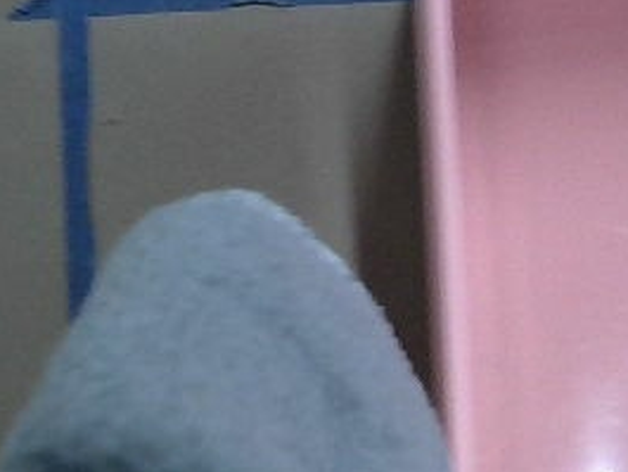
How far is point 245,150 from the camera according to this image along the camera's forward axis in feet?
1.137

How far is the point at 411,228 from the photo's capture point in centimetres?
34.8

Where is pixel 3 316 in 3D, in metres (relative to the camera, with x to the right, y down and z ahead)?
(-0.100, 0.026, 0.350)

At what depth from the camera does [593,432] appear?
35.4 cm

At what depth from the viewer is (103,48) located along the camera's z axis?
0.345 meters

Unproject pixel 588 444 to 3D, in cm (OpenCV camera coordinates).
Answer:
(8.9, 6.7, 35.4)

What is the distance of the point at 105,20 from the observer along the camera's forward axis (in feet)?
1.130

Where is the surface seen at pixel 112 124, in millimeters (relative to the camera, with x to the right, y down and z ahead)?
(-64, -35, 346)

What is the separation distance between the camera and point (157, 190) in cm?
34.7

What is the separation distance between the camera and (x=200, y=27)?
34.4cm

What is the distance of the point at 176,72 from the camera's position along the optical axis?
13.59 inches

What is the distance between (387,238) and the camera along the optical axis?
34.8 cm
